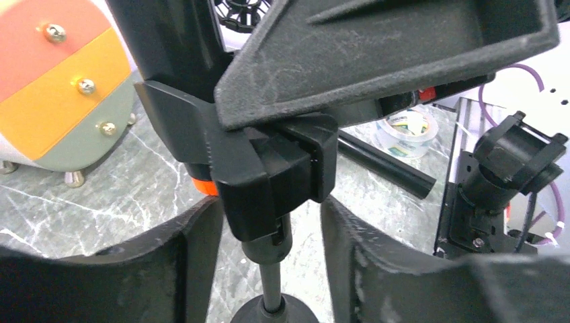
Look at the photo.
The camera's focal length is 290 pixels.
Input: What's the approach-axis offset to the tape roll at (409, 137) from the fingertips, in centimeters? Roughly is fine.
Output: 26 centimeters
